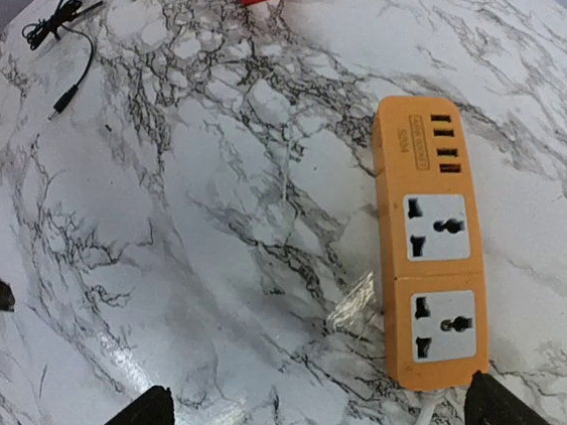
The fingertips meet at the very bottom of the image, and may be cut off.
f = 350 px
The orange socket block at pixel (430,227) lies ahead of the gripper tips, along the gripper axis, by 9.0 cm.
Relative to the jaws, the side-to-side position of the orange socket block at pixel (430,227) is 5.9 cm right.
